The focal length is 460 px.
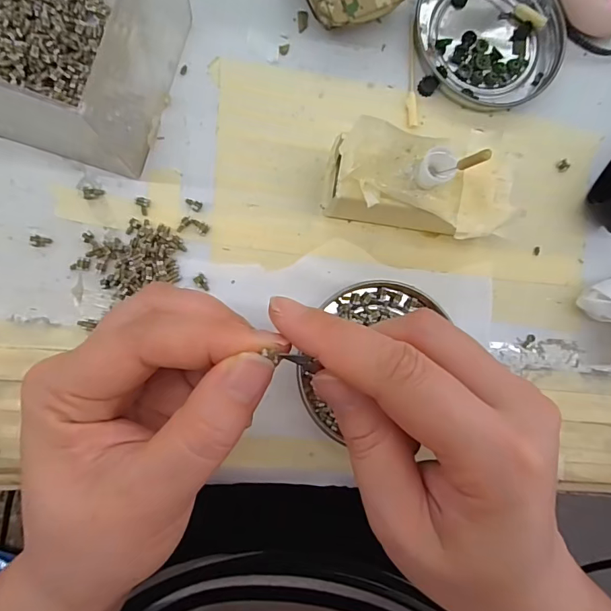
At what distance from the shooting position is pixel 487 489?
0.407 ft

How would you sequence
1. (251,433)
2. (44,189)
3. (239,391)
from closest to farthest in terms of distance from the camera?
(239,391) < (44,189) < (251,433)

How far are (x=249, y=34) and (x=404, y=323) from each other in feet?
0.563

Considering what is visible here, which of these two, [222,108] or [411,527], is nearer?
[411,527]

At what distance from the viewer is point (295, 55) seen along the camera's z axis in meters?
0.231

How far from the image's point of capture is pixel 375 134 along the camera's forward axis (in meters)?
0.193

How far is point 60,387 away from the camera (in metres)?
0.145

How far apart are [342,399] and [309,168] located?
0.130 meters

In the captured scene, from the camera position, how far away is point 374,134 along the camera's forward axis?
0.192 m

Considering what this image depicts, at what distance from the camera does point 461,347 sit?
0.470 feet

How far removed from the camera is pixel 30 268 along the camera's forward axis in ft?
0.699

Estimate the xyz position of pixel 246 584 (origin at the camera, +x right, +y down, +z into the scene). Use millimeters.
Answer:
(-36, 172, 281)

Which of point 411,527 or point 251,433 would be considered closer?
point 411,527

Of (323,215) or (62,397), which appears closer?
(62,397)

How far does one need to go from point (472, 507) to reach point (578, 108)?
224 millimetres

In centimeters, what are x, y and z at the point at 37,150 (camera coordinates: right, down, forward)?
(-12.3, -7.1, 21.8)

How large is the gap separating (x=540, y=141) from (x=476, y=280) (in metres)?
0.084

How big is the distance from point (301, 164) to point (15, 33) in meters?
0.136

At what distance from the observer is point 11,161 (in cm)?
21.7

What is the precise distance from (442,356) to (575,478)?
0.150 m

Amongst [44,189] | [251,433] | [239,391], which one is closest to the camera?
[239,391]

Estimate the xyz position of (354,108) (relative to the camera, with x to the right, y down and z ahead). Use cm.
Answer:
(2.6, -10.0, 23.2)

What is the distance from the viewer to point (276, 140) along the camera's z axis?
0.747 ft
